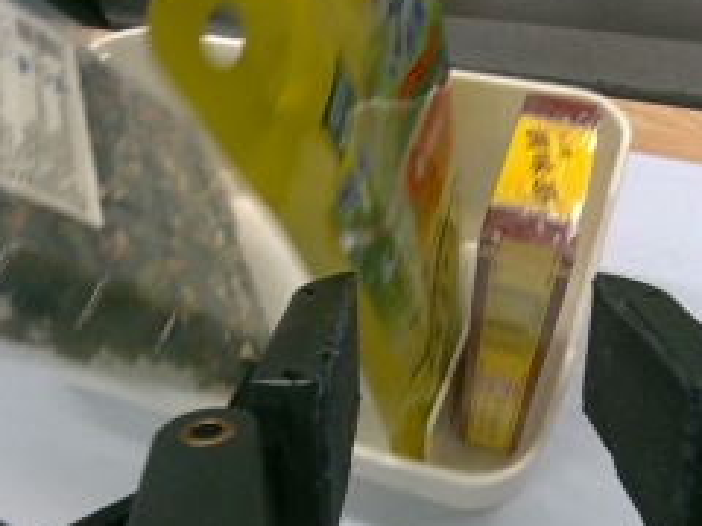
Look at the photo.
<question>distance camera the small box near (525,267)
Reply in plain English.</question>
<answer>Depth: 157 millimeters.</answer>
<question>What's the camera's distance to pixel (59,229)? Reply in plain English.</question>
<answer>Its depth is about 186 millimeters.</answer>
<question>Which has the larger depth value, pixel (320,54) or pixel (425,436)? Reply in plain English.</question>
<answer>Pixel (425,436) is further.</answer>
<question>dist the small box near (525,267) to pixel (320,54)? Reply in plain English.</question>
<answer>Best guess: 73 millimeters.</answer>
<question>What is the depth value of pixel (209,302)? Reply in plain English.</question>
<answer>I'd estimate 222 millimeters.</answer>
<question>Need the farther of pixel (598,39) and pixel (522,495) from the camera. Reply in plain English.</question>
<answer>pixel (598,39)</answer>
<question>the depth at pixel (62,176)? Reply in plain English.</question>
<answer>It's 198 millimeters away.</answer>
